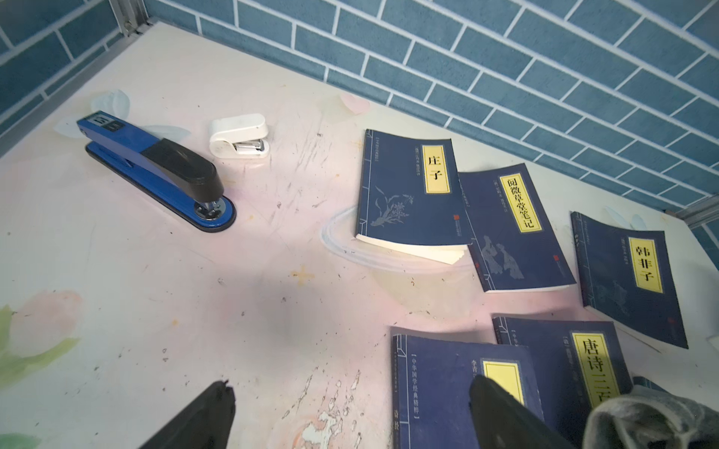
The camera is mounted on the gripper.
- For alignment with the dark blue book at (x=515, y=250), would you move the gripper left or right?
- Going by the photo, right.
- What's the straight-line gap from fingertip to the small white stapler at (x=238, y=134)? Give it in metres.
- The gap is 0.270 m.
- How far must the end effector move forward until its tips are level with the dark blue book at (x=515, y=250)? Give it in metres.
- Roughly 0.236 m.
